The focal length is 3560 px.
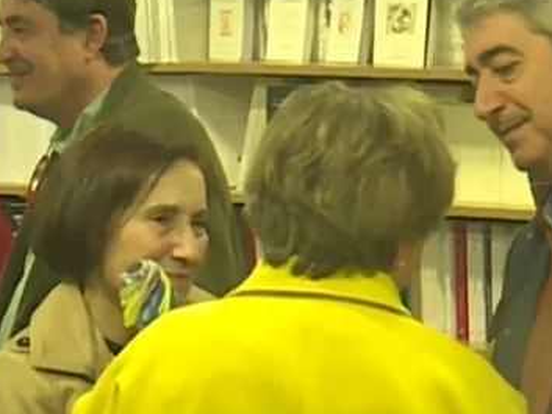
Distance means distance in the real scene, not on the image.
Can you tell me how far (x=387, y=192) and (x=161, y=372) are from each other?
339 millimetres

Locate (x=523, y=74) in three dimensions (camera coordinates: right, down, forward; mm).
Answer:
(337, -181, 4875)

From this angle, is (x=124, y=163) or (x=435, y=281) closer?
(x=124, y=163)

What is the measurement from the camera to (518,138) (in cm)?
486

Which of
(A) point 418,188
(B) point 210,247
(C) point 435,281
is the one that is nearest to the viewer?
(A) point 418,188

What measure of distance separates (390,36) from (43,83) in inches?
96.4

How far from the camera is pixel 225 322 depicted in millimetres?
3999

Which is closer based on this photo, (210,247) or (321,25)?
(210,247)

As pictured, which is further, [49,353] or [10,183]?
[10,183]

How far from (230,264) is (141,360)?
201 centimetres

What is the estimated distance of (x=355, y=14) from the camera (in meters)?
9.10

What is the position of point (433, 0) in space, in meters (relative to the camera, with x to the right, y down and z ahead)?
(0.39, -0.52, 8.93)

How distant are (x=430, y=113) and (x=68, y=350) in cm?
69

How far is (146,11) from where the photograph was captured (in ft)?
31.9

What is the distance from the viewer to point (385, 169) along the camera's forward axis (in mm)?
4119

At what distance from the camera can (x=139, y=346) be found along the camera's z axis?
13.4ft

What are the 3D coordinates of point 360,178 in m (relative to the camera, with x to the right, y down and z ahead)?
(0.10, -0.03, 4.11)

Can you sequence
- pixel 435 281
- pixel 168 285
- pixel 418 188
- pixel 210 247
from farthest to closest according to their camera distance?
pixel 435 281 > pixel 210 247 > pixel 168 285 > pixel 418 188

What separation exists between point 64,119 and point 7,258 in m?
0.40

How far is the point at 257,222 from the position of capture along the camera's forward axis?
4.25 meters

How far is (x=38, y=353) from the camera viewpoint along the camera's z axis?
4693mm

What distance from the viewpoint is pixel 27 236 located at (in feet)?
19.5

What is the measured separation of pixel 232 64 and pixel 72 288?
4.49 meters
